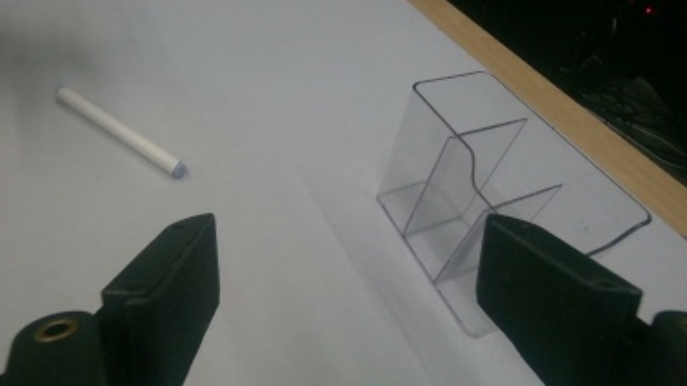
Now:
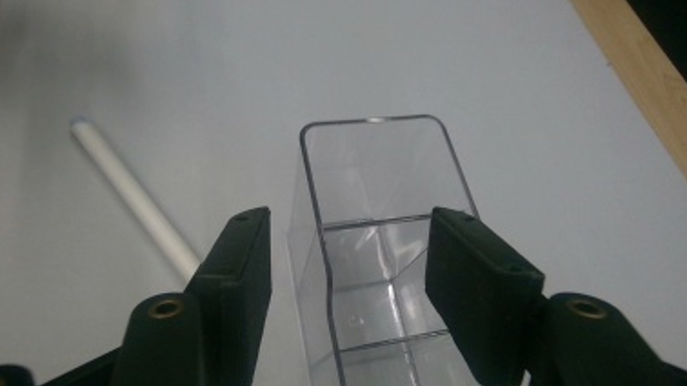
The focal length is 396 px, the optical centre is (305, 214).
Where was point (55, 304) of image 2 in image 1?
[62, 197]
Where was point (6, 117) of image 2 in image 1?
[1, 96]
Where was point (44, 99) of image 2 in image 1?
[29, 83]
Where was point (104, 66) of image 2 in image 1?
[73, 62]
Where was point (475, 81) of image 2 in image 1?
[350, 46]
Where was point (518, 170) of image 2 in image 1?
[390, 89]
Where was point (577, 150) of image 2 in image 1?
[428, 75]
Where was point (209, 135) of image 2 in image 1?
[163, 92]
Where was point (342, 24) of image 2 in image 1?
[249, 25]
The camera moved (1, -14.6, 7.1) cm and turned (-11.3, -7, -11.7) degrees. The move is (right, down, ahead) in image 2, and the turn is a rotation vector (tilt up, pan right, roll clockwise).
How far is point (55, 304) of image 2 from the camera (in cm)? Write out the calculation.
Same point in image 1: (62, 197)
Lens distortion: small
Corrected for the turn = (62, 197) rotated by (11.3, 7, 11.7) degrees = (132, 78)
Parallax in y = 78 − 304 = -226 px
Pixels from centre = 78 − 214 = -136 px
Depth = (focal length × move down − pixels from centre × move ahead) ÷ parallax = (396 × (-14.6) − (-136) × 7.1) ÷ (-226) = (-5781.6 − (-965.6)) ÷ (-226) = -4816 ÷ (-226) = 21.3 cm
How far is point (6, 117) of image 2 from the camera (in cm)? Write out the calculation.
Same point in image 1: (1, 96)
Lens distortion: small
Corrected for the turn = (1, 96) rotated by (11.3, 7, 11.7) degrees = (85, -39)
Parallax in y = -39 − 117 = -156 px
Pixels from centre = -39 − 214 = -253 px
Depth = (focal length × move down − pixels from centre × move ahead) ÷ parallax = (396 × (-14.6) − (-253) × 7.1) ÷ (-156) = (-5781.6 − (-1796.3)) ÷ (-156) = -3985.3 ÷ (-156) = 25.5 cm
